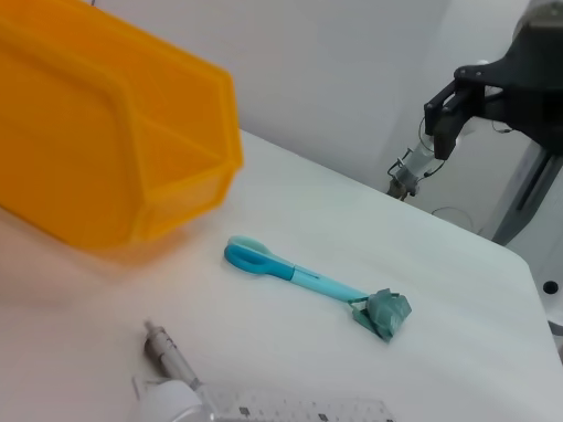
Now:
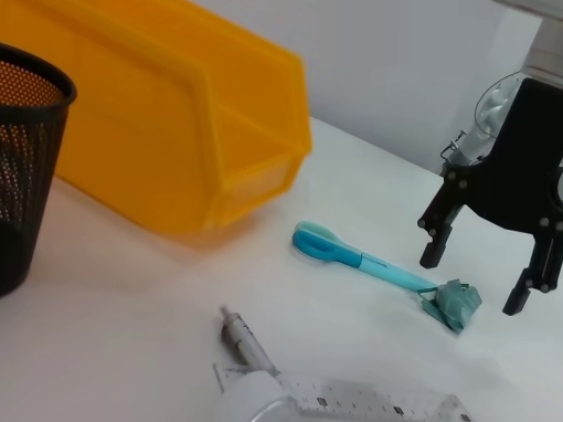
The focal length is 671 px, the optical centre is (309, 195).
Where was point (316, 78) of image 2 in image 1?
[254, 96]
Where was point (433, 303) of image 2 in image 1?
[364, 312]
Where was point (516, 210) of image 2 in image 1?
moved
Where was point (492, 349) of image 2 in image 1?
[421, 356]
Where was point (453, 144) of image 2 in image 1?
[399, 161]
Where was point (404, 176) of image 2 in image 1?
[342, 190]
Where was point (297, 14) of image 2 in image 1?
[234, 33]
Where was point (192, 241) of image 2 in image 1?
[119, 257]
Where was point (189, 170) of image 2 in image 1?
[112, 184]
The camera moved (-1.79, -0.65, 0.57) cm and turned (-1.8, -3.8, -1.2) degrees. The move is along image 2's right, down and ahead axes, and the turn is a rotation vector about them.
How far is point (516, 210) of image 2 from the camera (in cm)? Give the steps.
Same point in image 1: it moved, so can't triangulate
Estimated depth ≈ 40.6 cm
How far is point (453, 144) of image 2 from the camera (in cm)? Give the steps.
Same point in image 1: (399, 161)
Lens distortion: small
Without the rotation = (399, 161) rotated by (1.8, 3.8, 1.2) degrees = (446, 142)
Disparity in x = 446 - 453 = -7 px, too small to triangulate
Estimated depth ≈ 204.6 cm
